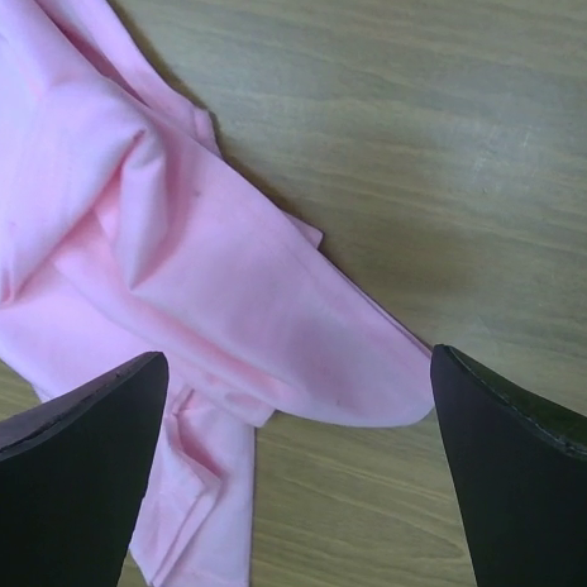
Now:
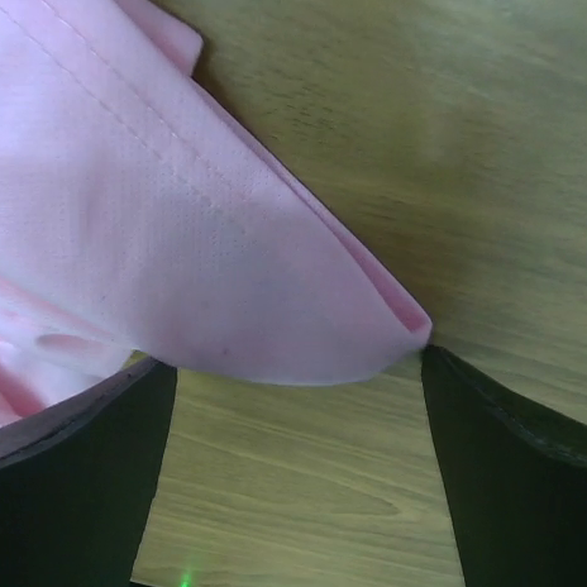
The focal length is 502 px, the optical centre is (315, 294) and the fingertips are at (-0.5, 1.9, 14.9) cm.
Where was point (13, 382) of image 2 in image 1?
[193, 439]
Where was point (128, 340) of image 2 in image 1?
[277, 393]
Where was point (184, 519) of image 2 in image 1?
[295, 569]
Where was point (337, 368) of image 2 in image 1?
[402, 413]
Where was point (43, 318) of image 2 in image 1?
[232, 378]
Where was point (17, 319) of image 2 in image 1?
[215, 381]
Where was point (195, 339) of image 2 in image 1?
[316, 392]
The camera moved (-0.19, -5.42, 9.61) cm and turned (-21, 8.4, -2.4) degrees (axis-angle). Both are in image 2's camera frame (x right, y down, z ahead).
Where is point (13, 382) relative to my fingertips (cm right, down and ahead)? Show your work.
Match in image 1: (193, 439)
Lens distortion: small
Without the rotation = (193, 439) rotated by (21, -8.4, 2.4) degrees = (115, 246)
Disparity in y = 246 - 382 = -136 px
Pixels from centre = 246 - 294 = -48 px
Depth = (focal length × move down - pixels from centre × move ahead) / disparity = (502 × (-5.42) - (-48) × 9.61) / (-136) = (-2720.84 - (-461.28)) / (-136) = -2259.56 / (-136) = 16.6 cm
Right of the camera = (x - centre x) × depth / focal length = (13 - 315) × 16.6 / 502 = -10.0 cm
Down from the camera = (y - centre y) × depth / focal length = (382 - 294) × 16.6 / 502 = 2.9 cm
From the fingertips = (right, down, depth) - fingertips = (-10.0, 2.9, 16.6) - (-0.5, 1.9, 14.9) = (-9.5, 1.0, 1.7) cm
Between the fingers? no
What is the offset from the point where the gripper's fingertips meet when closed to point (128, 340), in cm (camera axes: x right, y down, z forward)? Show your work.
Match in image 1: (277, 393)
Lens distortion: small
Without the rotation = (277, 393) rotated by (21, -8.4, 2.4) degrees = (201, 203)
Disparity in y = 203 - 340 = -137 px
Pixels from centre = 203 - 294 = -91 px
Depth = (focal length × move down - pixels from centre × move ahead) / disparity = (502 × (-5.42) - (-91) × 9.61) / (-137) = (-2720.84 - (-874.51)) / (-137) = -1846.33 / (-137) = 13.5 cm
Right of the camera = (x - centre x) × depth / focal length = (128 - 315) × 13.5 / 502 = -5.0 cm
Down from the camera = (y - centre y) × depth / focal length = (340 - 294) × 13.5 / 502 = 1.2 cm
From the fingertips = (right, down, depth) - fingertips = (-5.0, 1.2, 13.5) - (-0.5, 1.9, 14.9) = (-4.5, -0.7, -1.4) cm
Between the fingers? maybe
